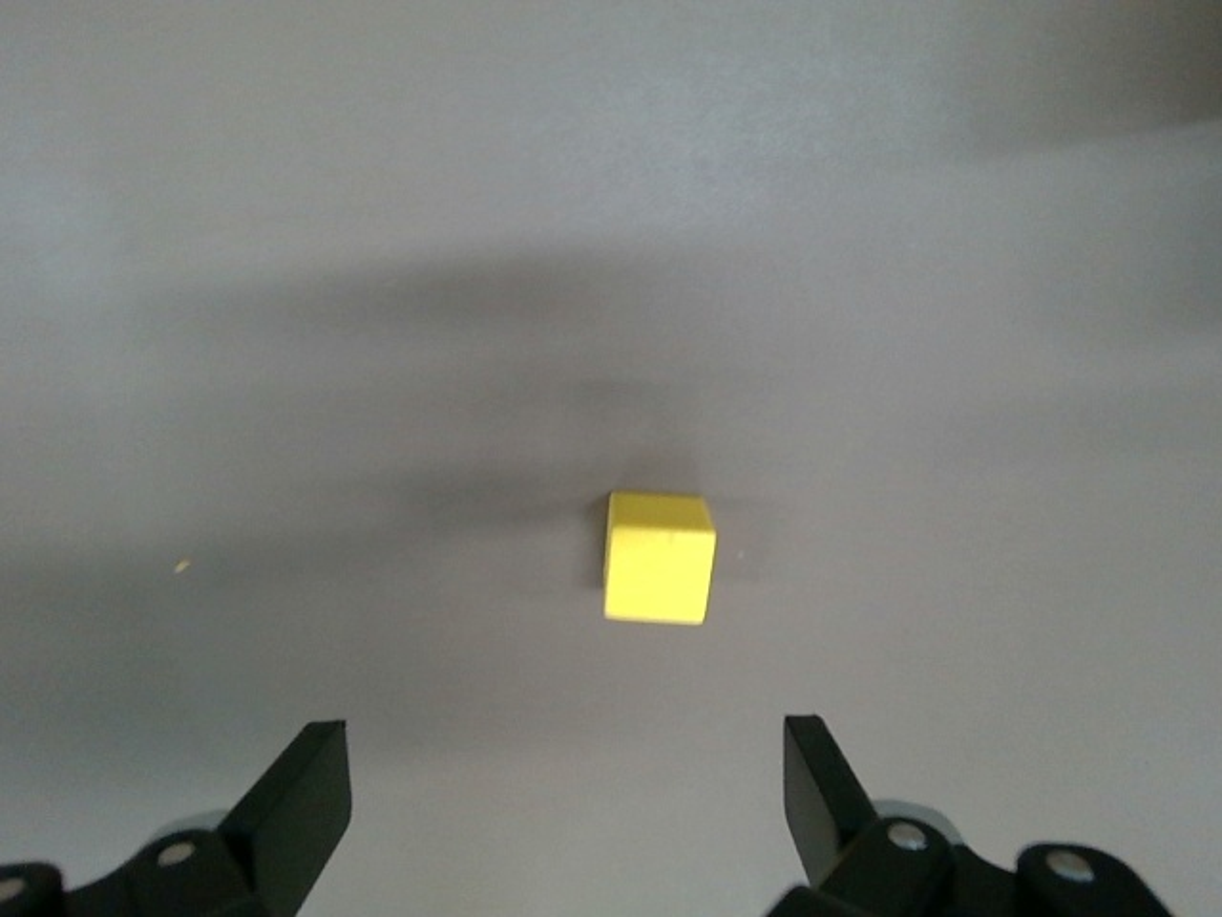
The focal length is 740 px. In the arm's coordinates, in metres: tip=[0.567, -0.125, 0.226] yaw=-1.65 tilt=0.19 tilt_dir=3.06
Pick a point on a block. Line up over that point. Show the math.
Block: at (659, 533)
Going straight down, the gripper lands at: (590, 440)
Error right in the picture ≈ 0.034 m
Error up in the picture ≈ -0.032 m
Picture right, in the arm's axes = (cos(yaw), sin(yaw)) = (cos(-1.65), sin(-1.65)) = (-0.079, -0.997)
Picture up, in the arm's axes = (-sin(yaw), cos(yaw)) = (0.997, -0.079)
Move = error right * picture right + error up * picture up = 0.034 * (-0.079, -0.997) + (-0.032) * (0.997, -0.079) = (-0.035, -0.031) m
Target = tip + move = (0.567, -0.125) + (-0.035, -0.031) = (0.532, -0.156) m
Distance to move = sqrt((-0.035)^2 + (-0.031)^2) = 0.047 m
Lined up before the move (within 0.02 m)? 0.047 >= 0.02, so no
